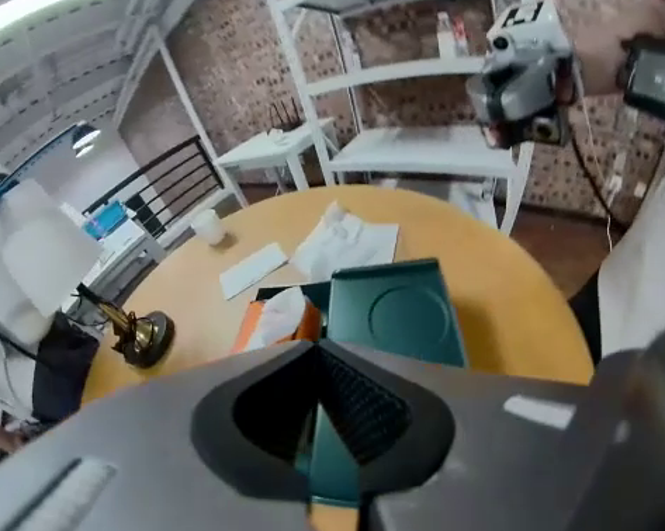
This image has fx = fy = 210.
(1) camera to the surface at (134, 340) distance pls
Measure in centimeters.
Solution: 27.4 centimeters.
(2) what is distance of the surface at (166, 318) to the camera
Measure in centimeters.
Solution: Its depth is about 31.3 centimeters.
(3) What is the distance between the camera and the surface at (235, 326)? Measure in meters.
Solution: The surface at (235, 326) sits about 0.298 meters away.
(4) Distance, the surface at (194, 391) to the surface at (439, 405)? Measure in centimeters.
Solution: That's roughly 7.1 centimeters.
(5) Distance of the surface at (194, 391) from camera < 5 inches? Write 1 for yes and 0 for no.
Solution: 1
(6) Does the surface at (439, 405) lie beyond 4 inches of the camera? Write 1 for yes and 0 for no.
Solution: 0
